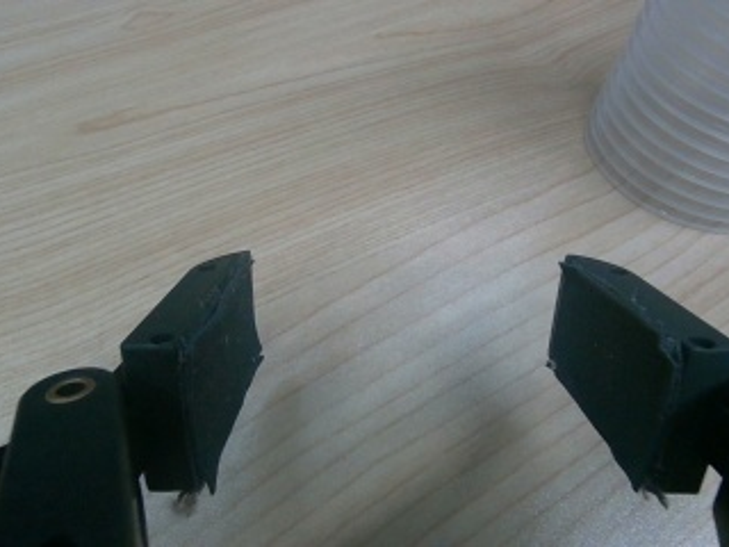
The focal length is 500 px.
**Question:** Please determine how far apart the surface at <306, 201> and the surface at <92, 406> are. A rough figure will do.
**Answer:** Around 97 mm.

**Question:** Please determine how far apart the surface at <465, 176> and the surface at <568, 447> are. A rough figure will do.
**Answer:** Around 84 mm.

**Question:** Please determine how far apart the surface at <128, 222> and the surface at <518, 286> are. A rough figure will do.
**Answer:** Around 111 mm.

